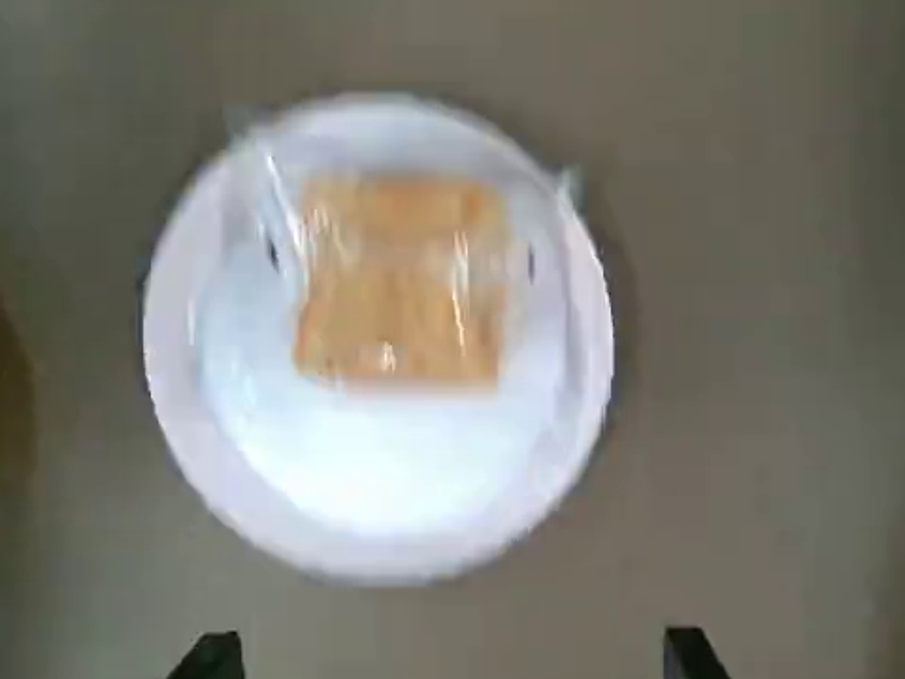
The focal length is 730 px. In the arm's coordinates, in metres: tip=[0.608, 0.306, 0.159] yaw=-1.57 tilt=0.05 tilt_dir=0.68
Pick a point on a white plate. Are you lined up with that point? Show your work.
White plate: pixel (206, 270)
Where the gripper would land: (492, 484)
Gap right in the image ≈ -0.116 m
Gap up in the image ≈ 0.088 m
Image right, in the arm's axes = (cos(yaw), sin(yaw)) = (cos(-1.57), sin(-1.57)) = (0.001, -1.000)
Image up, in the arm's axes = (-sin(yaw), cos(yaw)) = (1.000, 0.001)
Move = gap right × image right + gap up × image up = -0.116 × (0.001, -1.000) + 0.088 × (1.000, 0.001) = (0.088, 0.116) m
Goal = tip + move = (0.608, 0.306) + (0.088, 0.116) = (0.696, 0.422) m
Length of the move = √(0.088² + 0.116²) = 0.146 m
Lined up (within 0.02 m)? 0.146 ≥ 0.02, so no
